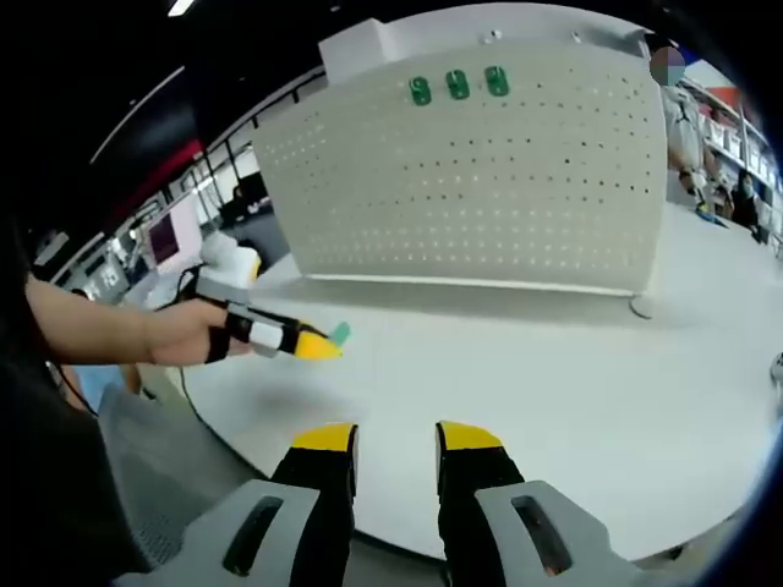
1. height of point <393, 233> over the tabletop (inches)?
3.8 inches
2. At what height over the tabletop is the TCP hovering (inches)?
4.9 inches
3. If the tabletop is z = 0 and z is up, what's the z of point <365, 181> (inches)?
7.6 inches
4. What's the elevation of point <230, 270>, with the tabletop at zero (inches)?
7.0 inches
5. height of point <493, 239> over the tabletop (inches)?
3.3 inches
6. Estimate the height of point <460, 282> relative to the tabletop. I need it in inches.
0.0 inches
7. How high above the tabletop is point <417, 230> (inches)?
3.9 inches
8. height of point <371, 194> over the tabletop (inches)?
6.7 inches
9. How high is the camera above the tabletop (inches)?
9.6 inches
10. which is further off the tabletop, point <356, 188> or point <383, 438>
point <356, 188>
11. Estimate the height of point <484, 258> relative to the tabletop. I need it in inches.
2.0 inches
